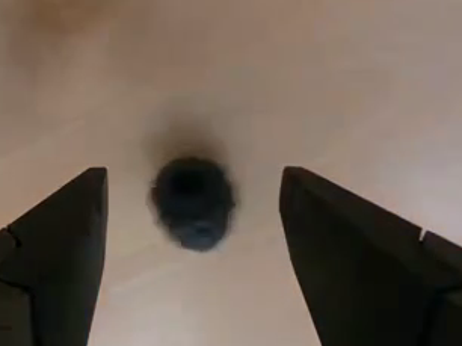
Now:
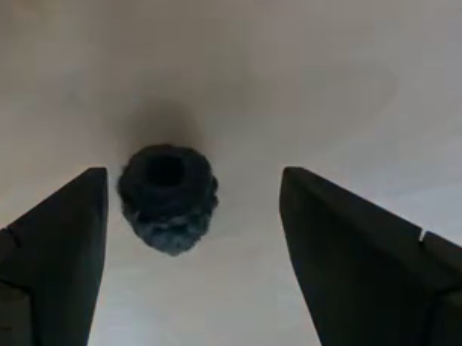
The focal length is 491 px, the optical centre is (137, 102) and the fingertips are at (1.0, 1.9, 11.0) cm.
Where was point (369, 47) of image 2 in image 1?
[366, 52]
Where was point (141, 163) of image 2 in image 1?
[168, 175]
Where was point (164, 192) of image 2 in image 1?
[188, 199]
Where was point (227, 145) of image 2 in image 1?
[244, 152]
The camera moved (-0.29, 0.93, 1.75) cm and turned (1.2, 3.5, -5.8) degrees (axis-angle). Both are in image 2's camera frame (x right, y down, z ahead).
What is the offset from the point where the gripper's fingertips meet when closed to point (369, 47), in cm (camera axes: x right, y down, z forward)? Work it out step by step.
In image 1: (366, 52)
Lens distortion: small
Corrected for the turn = (366, 52) rotated by (-1.2, -3.5, 5.8) degrees = (333, 85)
Shift in y = 85 - 47 = 38 px
Pixels from centre = 85 - 102 = -17 px
Depth = (focal length * move down - pixels from centre * move ahead) / shift = (491 * 0.93 - (-17) * 1.75) / 38 = (456.63 - (-29.75)) / 38 = 486.38 / 38 = 12.8 cm
Right of the camera = (x - centre x) * depth / focal length = (369 - 137) * 12.8 / 491 = 6.0 cm
Down from the camera = (y - centre y) * depth / focal length = (47 - 102) * 12.8 / 491 = -1.4 cm
From the fingertips = (right, down, depth) - fingertips = (6.0, -1.4, 12.8) - (1.0, 1.9, 11.0) = (5.0, -3.3, 1.8) cm
Is that point where the fingertips would close? no
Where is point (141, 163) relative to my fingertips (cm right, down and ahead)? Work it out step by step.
In image 1: (168, 175)
Lens distortion: small
Corrected for the turn = (168, 175) rotated by (-1.2, -3.5, 5.8) degrees = (130, 187)
Shift in y = 187 - 163 = 24 px
Pixels from centre = 187 - 102 = 85 px
Depth = (focal length * move down - pixels from centre * move ahead) / shift = (491 * 0.93 - 85 * 1.75) / 24 = (456.63 - 148.75) / 24 = 307.88 / 24 = 12.8 cm
Right of the camera = (x - centre x) * depth / focal length = (141 - 137) * 12.8 / 491 = 0.1 cm
Down from the camera = (y - centre y) * depth / focal length = (163 - 102) * 12.8 / 491 = 1.6 cm
From the fingertips = (right, down, depth) - fingertips = (0.1, 1.6, 12.8) - (1.0, 1.9, 11.0) = (-0.9, -0.3, 1.8) cm
Is that point where the fingertips would close? no
